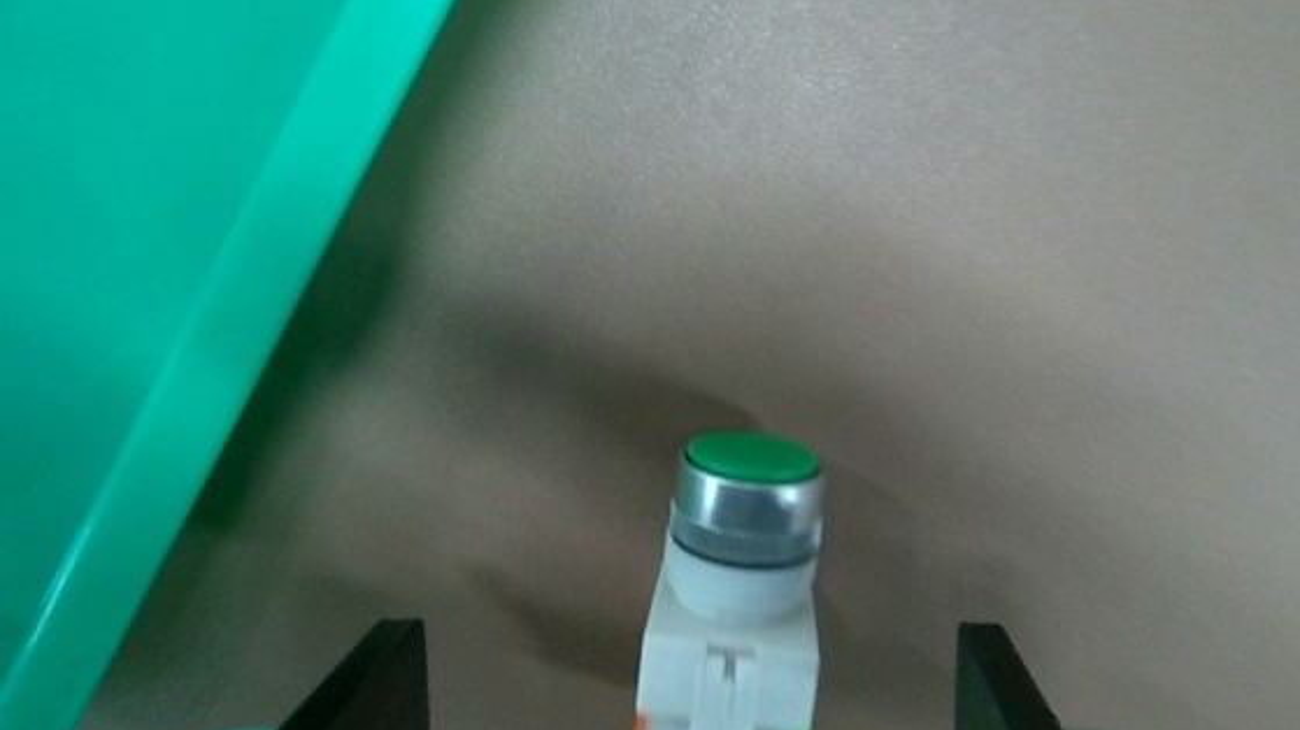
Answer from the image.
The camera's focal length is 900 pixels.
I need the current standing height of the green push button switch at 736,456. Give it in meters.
0.033 m
